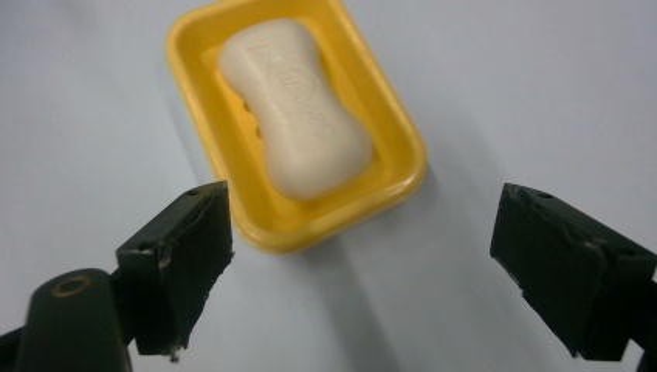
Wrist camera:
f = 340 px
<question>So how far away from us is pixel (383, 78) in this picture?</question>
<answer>165 mm</answer>
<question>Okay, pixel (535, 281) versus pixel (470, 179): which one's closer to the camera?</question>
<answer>Pixel (535, 281)</answer>
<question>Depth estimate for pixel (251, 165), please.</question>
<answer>174 mm</answer>
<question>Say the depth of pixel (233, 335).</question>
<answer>165 mm</answer>
